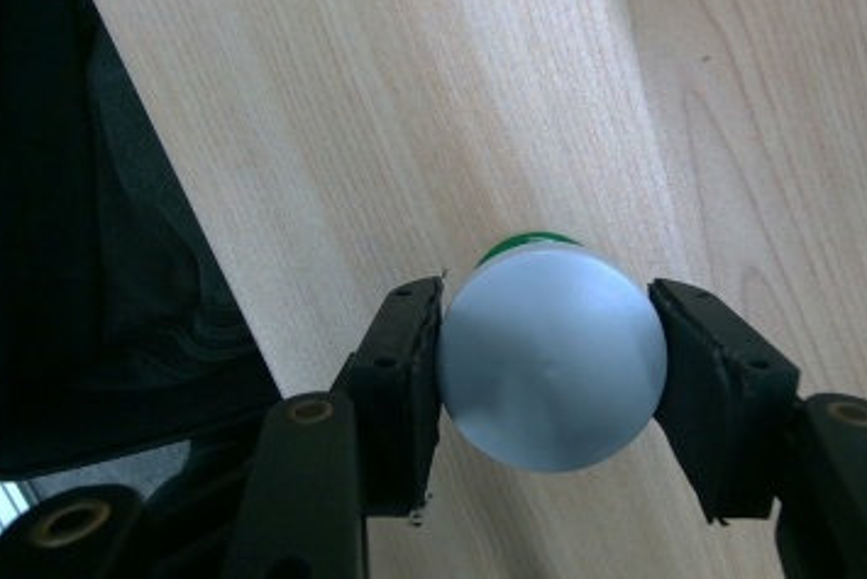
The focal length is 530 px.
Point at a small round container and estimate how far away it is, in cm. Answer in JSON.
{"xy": [553, 340], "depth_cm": 8.4}
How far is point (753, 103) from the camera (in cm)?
13.5
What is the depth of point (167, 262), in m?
0.232
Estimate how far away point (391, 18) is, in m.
0.135
